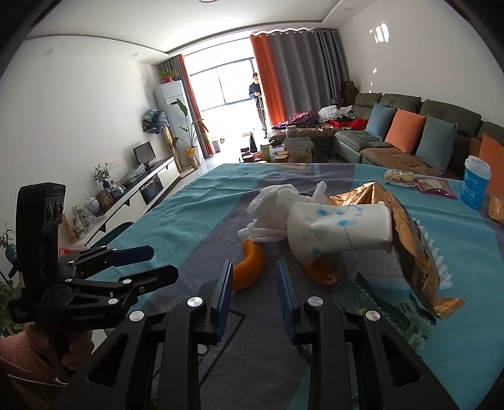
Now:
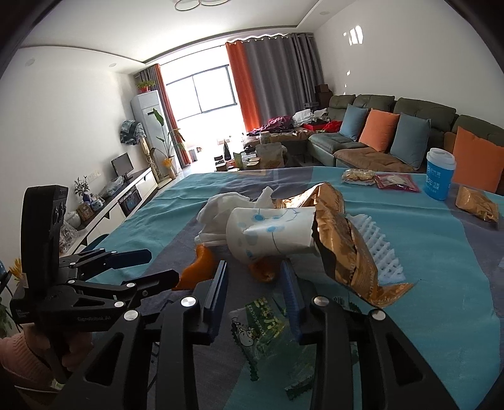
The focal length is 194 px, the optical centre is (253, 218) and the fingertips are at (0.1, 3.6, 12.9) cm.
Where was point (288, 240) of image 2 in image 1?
[365, 234]
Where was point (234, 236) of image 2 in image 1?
[298, 231]
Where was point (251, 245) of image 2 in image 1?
[319, 240]
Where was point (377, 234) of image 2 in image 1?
[427, 239]
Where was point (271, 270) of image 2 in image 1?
[332, 271]
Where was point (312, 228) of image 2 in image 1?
[391, 227]
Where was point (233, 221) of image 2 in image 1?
[296, 214]
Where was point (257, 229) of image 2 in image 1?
[325, 223]
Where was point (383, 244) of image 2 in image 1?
[433, 250]
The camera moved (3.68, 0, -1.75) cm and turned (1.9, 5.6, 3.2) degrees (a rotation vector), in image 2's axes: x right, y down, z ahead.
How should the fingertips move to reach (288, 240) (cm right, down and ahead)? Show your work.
Same point in image 1: (365, 234)
Lens distortion: too large to triangulate
Depth by eye ≈ 12.8 cm
Right of the camera = (x − centre x) × depth / focal length = (288 − 253) × 12.8 / 194 = 2.3 cm
Down from the camera = (y − centre y) × depth / focal length = (240 − 218) × 12.8 / 194 = 1.5 cm
Offset = (right, down, depth) − fingertips = (2.3, 1.5, 12.8) − (0.1, 3.6, 12.9) = (2.2, -2.1, -0.1) cm
Would closing now pinch that exact spot? no
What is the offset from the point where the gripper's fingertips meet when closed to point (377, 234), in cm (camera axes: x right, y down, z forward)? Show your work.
Same point in image 1: (427, 239)
Lens distortion: too large to triangulate
Depth by eye ≈ 17.3 cm
Right of the camera ≈ 12.9 cm
Down from the camera ≈ 1.6 cm
Offset = (right, down, depth) − fingertips = (12.9, 1.6, 17.3) − (0.1, 3.6, 12.9) = (12.8, -2.0, 4.4) cm
Would closing now pinch that exact spot? no
